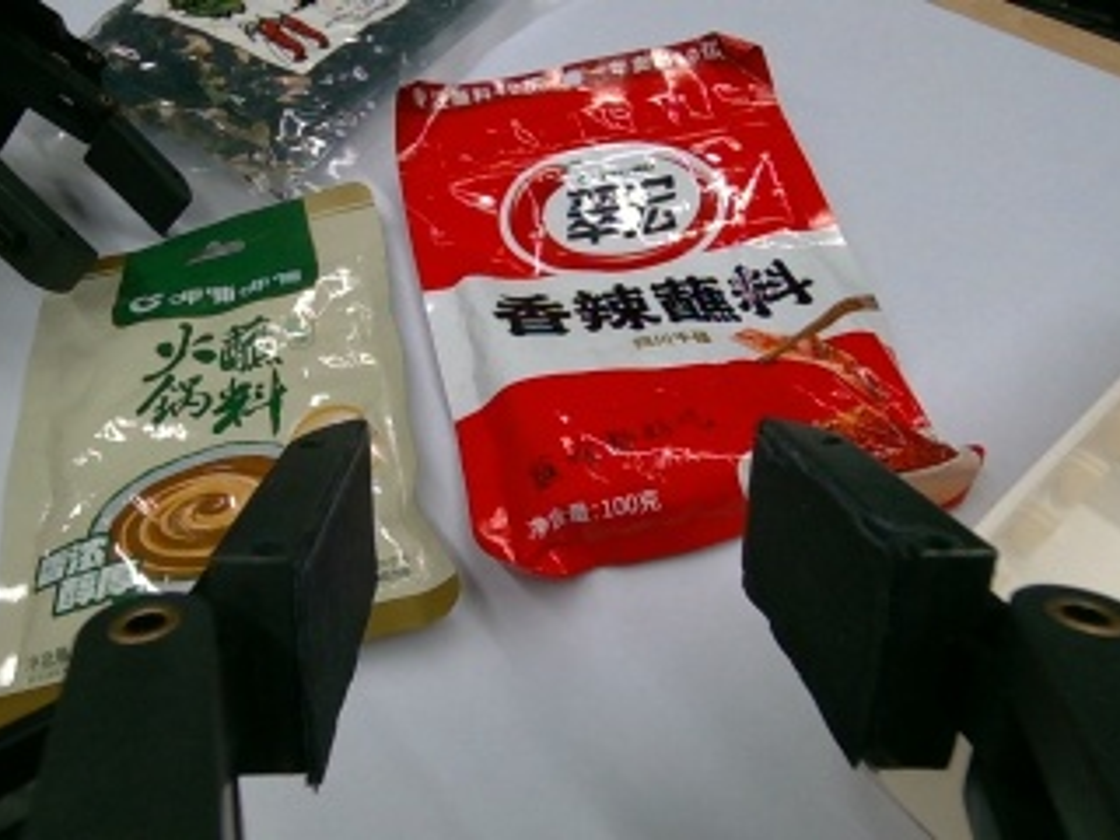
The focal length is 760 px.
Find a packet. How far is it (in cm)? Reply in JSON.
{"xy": [652, 306], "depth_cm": 26.1}
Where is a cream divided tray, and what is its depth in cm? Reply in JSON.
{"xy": [1111, 523], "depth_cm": 21.1}
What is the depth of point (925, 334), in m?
0.260
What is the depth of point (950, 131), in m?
0.330
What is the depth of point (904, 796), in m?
0.170
